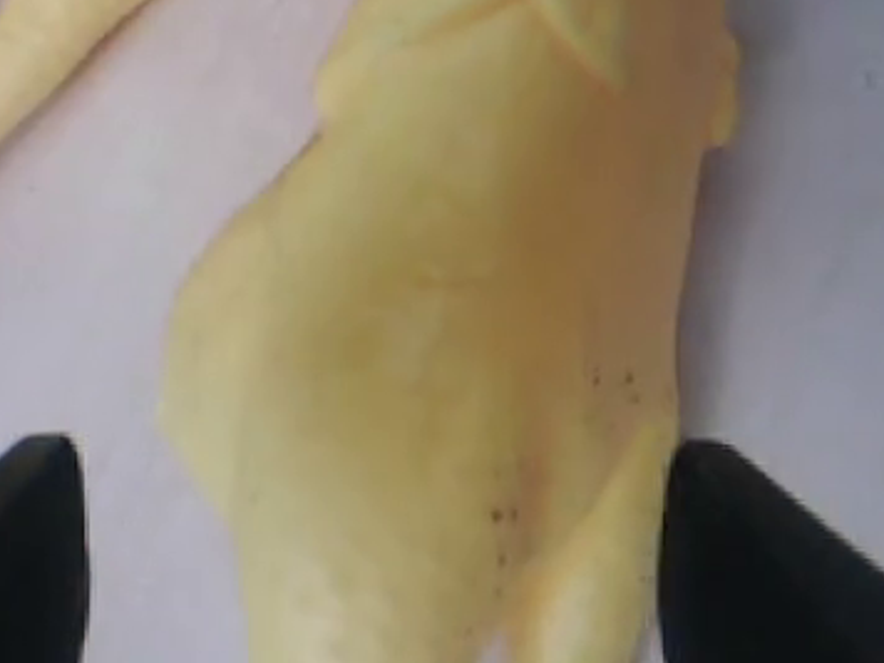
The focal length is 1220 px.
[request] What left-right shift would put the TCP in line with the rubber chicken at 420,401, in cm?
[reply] Right: 0.5 cm.
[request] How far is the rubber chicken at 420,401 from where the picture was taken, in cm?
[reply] 14.6 cm.
